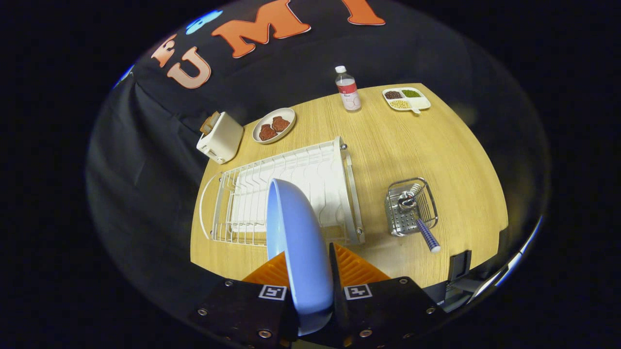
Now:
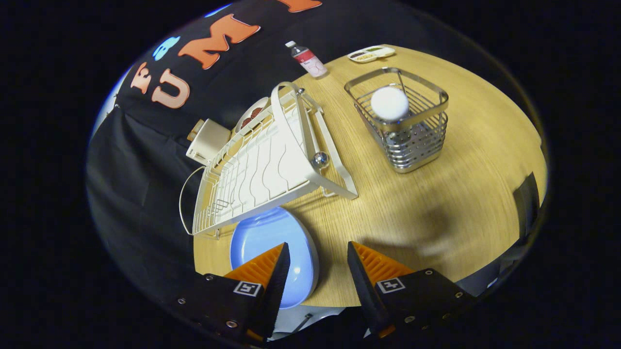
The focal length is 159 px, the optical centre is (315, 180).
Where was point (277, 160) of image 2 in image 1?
[304, 192]
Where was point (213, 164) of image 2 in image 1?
[234, 173]
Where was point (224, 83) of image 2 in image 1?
[249, 77]
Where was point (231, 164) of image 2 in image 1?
[249, 173]
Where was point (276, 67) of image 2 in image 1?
[307, 76]
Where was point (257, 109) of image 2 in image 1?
[279, 119]
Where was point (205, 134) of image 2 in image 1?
[221, 130]
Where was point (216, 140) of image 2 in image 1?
[229, 138]
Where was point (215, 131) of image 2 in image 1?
[229, 127]
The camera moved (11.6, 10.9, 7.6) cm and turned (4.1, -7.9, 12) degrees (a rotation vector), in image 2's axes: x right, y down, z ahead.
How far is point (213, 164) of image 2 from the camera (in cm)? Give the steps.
Match in image 1: (234, 173)
Lens distortion: too large to triangulate
Depth by eye ≈ 41.5 cm
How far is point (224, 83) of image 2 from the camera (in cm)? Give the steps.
Match in image 1: (249, 77)
Lens distortion: too large to triangulate
Depth by eye ≈ 52.5 cm
